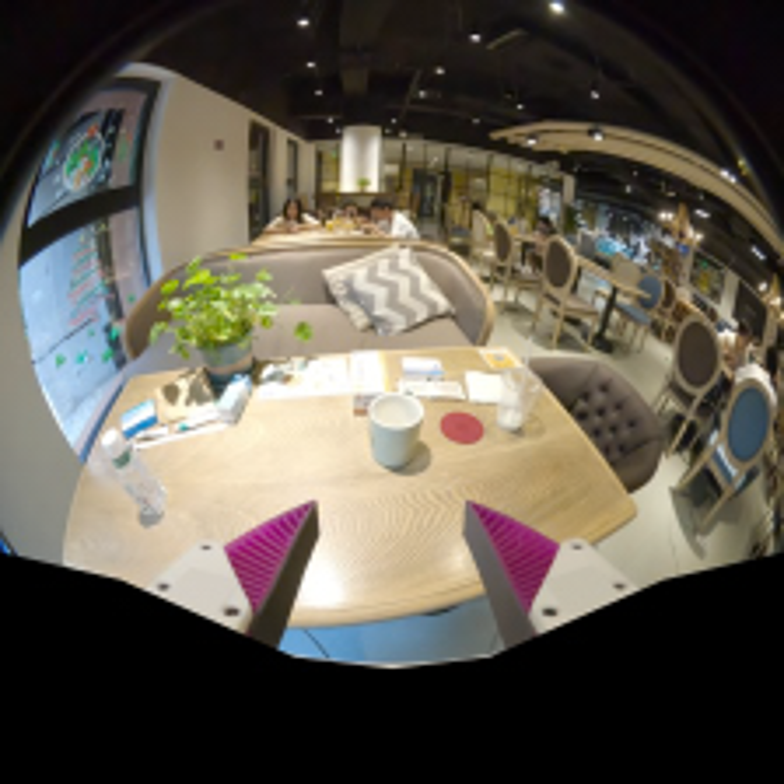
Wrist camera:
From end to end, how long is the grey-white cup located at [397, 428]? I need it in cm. 12.8
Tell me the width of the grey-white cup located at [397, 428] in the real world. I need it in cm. 7.5
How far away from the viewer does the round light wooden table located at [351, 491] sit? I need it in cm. 46.1
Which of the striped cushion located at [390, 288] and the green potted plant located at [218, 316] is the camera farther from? striped cushion
